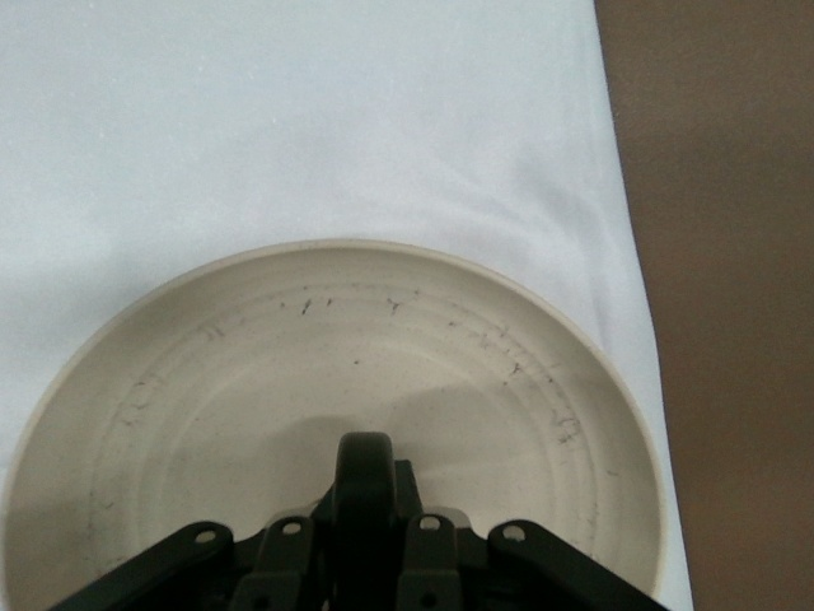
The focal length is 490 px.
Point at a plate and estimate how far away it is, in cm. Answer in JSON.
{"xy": [207, 406], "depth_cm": 17.8}
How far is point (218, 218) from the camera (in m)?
0.17
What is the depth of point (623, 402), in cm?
18.0
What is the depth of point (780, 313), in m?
0.20
